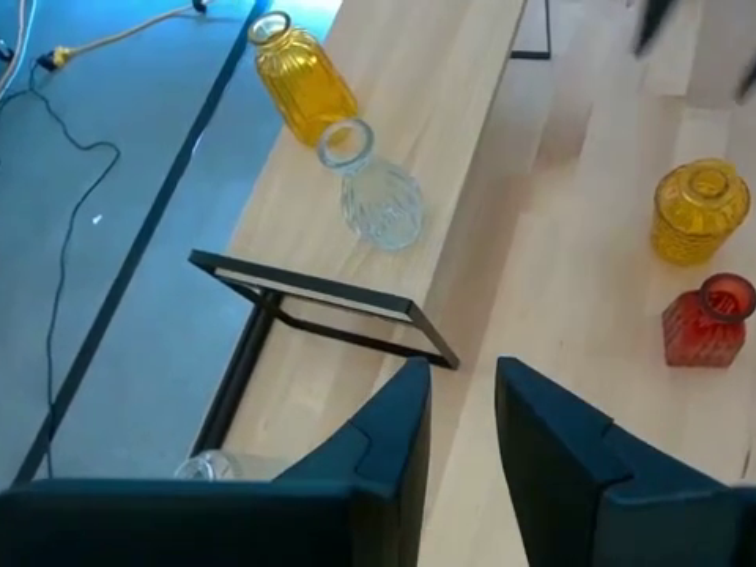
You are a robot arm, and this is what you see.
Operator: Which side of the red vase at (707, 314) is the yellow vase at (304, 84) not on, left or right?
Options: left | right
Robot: right
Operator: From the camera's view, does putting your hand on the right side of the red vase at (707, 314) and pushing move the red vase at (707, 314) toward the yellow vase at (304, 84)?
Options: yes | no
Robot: yes
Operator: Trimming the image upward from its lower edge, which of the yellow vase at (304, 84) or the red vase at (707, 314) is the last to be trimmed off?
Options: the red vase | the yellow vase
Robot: the yellow vase
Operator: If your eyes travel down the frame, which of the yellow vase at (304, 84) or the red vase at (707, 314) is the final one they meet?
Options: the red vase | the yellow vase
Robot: the red vase
